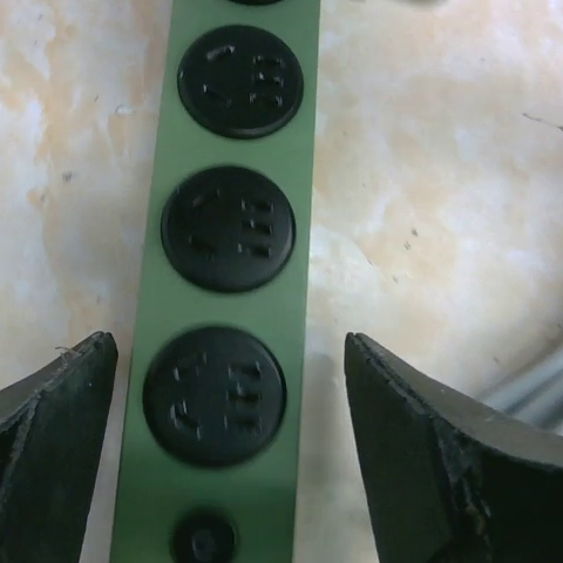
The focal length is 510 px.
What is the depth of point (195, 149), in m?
0.14
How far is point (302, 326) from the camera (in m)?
0.14
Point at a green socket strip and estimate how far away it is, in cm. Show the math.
Position in the image: (211, 421)
Edge pixels: (142, 277), (306, 286)
Size in pixels = √((306 − 142)² + (286 − 277)²) = 164 px
True size ≈ 4.4 cm
Distance = focal length × true size ÷ size in pixels = 510 × 4.4 ÷ 164 = 13.7 cm
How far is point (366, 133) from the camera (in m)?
0.18
